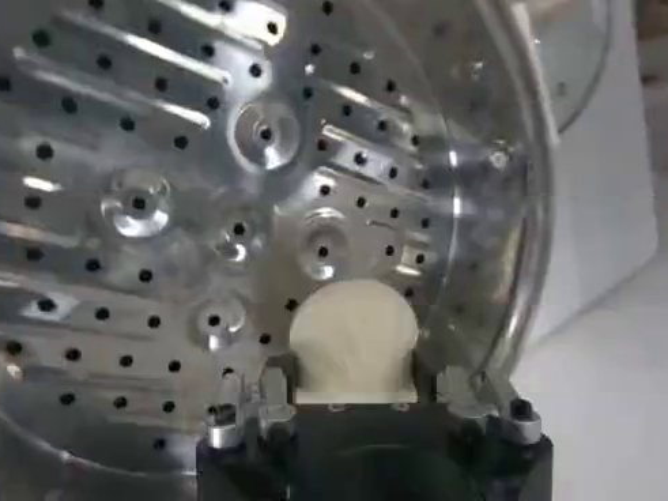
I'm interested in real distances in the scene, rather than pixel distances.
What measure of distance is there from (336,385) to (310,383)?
0.035 ft

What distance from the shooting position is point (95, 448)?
231 millimetres

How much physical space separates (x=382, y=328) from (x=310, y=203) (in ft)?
0.30

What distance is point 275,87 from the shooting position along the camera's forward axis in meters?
0.23

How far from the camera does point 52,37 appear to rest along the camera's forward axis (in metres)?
0.19

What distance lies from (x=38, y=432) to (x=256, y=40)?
223 mm

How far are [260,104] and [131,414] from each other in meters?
0.18

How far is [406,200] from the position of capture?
26.8cm

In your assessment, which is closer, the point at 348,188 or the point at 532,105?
the point at 532,105

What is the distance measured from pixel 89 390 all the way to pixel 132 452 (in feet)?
0.14

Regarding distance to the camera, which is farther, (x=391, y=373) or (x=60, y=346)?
(x=60, y=346)

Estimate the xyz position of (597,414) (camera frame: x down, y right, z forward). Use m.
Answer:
(0.163, 0.263, 0.433)

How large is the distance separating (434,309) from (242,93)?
6.74 inches

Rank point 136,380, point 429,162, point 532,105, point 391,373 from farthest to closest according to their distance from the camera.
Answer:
1. point 429,162
2. point 136,380
3. point 532,105
4. point 391,373

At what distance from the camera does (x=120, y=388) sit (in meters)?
0.23

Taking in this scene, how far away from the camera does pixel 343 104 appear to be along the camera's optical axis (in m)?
0.25

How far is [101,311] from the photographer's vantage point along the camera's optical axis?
0.22 m

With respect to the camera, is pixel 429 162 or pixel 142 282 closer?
pixel 142 282

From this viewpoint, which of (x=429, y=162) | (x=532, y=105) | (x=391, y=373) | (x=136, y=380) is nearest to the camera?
(x=391, y=373)

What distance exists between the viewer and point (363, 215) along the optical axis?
0.858 ft

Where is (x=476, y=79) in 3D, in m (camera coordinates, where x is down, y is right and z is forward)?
(-0.086, 0.072, 0.223)

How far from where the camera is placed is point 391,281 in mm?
275

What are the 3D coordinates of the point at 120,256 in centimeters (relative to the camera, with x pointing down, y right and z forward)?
(0.3, -10.5, 21.7)
